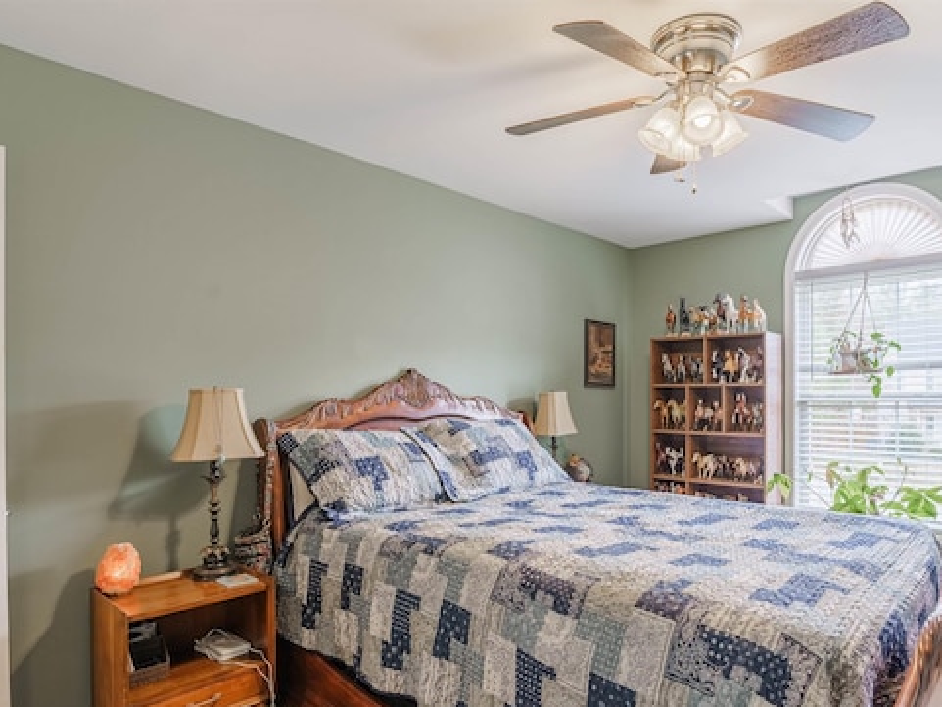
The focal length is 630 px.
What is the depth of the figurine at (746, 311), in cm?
423.4
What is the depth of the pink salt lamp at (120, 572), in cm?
222.3
